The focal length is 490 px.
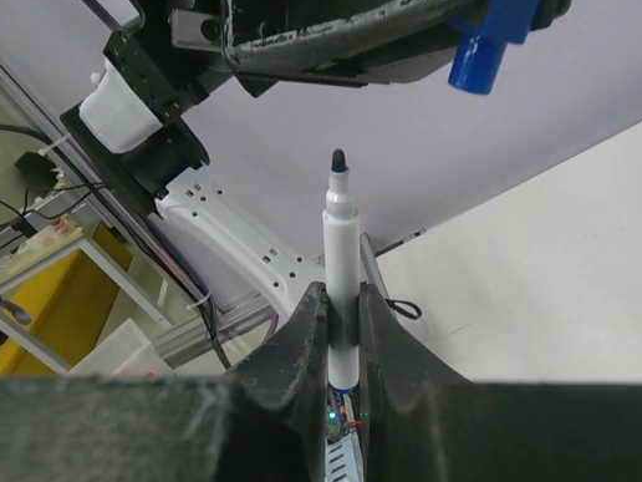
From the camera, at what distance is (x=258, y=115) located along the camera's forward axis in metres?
0.70

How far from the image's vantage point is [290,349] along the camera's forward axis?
9.3 centimetres

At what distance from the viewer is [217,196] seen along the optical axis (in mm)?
489

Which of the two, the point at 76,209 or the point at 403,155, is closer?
the point at 76,209

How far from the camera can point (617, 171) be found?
61.8 cm

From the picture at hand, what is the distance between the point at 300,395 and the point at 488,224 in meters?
0.64

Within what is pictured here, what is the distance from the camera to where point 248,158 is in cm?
73.1

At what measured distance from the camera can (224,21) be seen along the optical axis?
0.14m

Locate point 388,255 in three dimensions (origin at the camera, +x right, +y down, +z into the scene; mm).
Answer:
(103, 23, 730)

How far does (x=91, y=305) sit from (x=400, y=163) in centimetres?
255.7

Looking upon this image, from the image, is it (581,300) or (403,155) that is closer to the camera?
(581,300)

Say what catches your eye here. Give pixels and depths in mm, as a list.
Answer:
- white pen (342, 262): 127 mm
- blue pen cap (505, 8): 82 mm

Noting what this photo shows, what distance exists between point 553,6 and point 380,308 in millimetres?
74

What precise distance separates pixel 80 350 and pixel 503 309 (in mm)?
2599

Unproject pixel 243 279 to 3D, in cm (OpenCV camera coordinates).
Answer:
(-13.1, 6.6, 83.5)

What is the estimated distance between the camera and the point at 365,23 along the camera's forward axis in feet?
0.33

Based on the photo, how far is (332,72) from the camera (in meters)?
0.15

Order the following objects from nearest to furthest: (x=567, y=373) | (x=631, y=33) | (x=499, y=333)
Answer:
(x=567, y=373) < (x=499, y=333) < (x=631, y=33)
